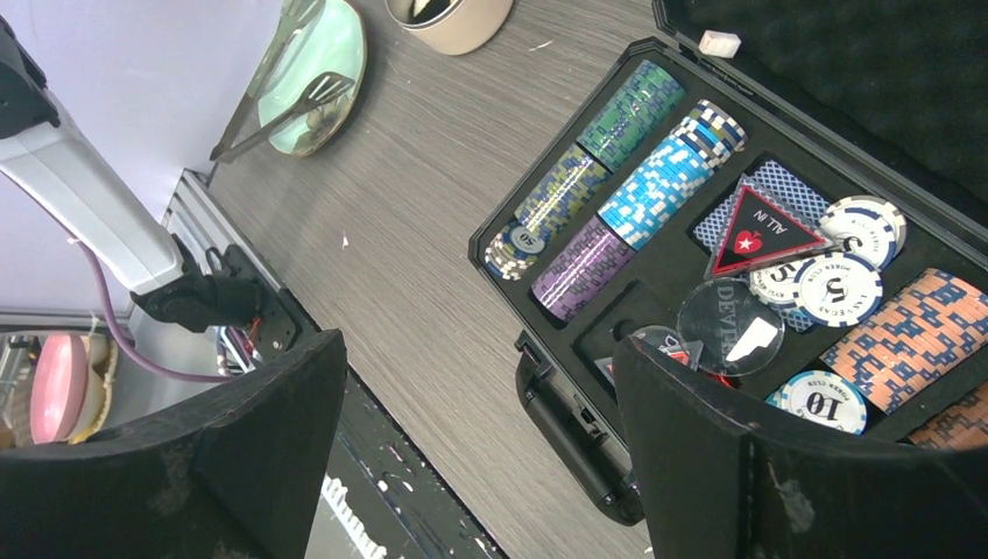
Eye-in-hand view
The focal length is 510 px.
Depth to the lid near 873,66, please.
26.1cm
Would the gripper have to move left or right to meet the lid near 873,66?
Right
